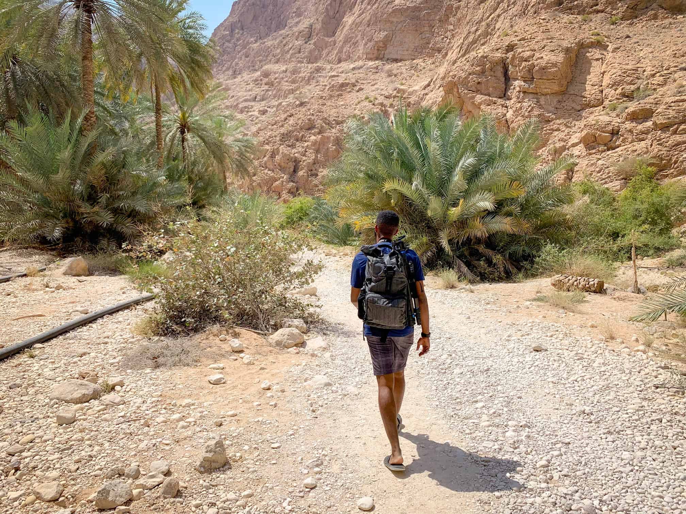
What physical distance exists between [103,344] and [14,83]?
463 inches

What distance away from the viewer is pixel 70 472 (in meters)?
2.62

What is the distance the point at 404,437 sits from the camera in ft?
10.2

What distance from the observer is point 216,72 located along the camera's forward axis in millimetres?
60250

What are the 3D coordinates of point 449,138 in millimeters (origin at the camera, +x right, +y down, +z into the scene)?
(2364, -2644, 9969)

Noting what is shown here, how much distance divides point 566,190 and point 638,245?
2.56m

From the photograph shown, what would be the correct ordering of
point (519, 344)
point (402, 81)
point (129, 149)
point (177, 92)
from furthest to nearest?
point (402, 81)
point (177, 92)
point (129, 149)
point (519, 344)

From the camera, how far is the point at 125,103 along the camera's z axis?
51.8 ft

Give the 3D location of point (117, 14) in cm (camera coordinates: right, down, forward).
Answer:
(-543, -585, 1078)

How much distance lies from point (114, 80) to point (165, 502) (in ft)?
39.7

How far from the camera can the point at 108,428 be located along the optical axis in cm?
308

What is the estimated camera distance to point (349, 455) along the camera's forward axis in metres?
2.91

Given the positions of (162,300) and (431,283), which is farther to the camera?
(431,283)

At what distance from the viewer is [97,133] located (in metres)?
10.3

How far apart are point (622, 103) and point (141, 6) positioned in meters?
19.0

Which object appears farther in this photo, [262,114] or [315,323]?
[262,114]

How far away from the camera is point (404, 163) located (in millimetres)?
10367

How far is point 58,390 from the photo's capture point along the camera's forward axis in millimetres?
3496

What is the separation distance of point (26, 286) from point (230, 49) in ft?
210

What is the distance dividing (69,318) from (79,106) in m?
10.7

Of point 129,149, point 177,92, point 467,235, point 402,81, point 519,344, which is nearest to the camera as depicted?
point 519,344

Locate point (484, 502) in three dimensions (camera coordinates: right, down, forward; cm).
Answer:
(76, 133, 242)

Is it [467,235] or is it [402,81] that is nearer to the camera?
[467,235]
